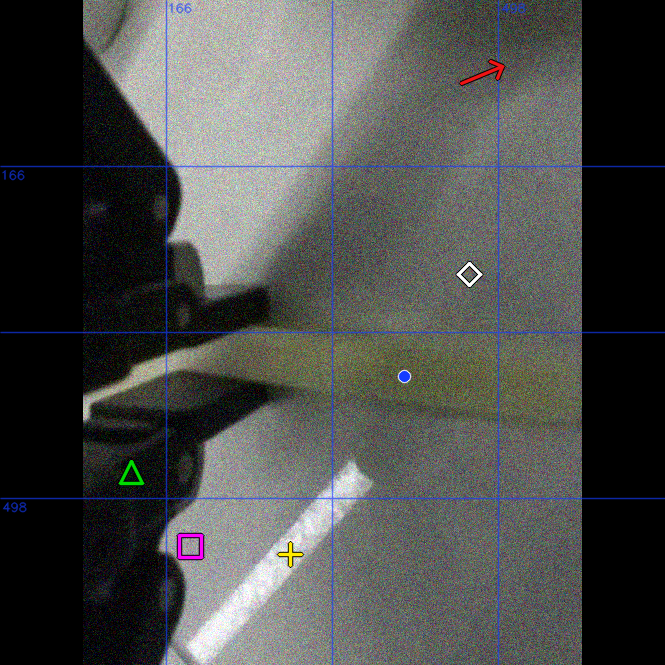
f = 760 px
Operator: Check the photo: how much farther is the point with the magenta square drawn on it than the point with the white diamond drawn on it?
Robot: about 5.0 cm
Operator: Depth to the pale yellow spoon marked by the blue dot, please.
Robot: about 14.8 cm
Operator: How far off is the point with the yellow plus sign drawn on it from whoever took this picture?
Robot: about 17.3 cm
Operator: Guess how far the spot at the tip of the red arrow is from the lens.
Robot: about 13.3 cm
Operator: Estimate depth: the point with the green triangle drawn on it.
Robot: about 11.7 cm
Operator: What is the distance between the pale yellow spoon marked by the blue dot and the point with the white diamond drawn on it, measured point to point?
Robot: about 2.3 cm
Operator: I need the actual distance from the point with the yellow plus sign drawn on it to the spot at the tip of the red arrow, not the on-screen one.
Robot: about 11.0 cm
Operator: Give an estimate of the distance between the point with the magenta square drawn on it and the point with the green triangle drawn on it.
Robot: about 8.0 cm
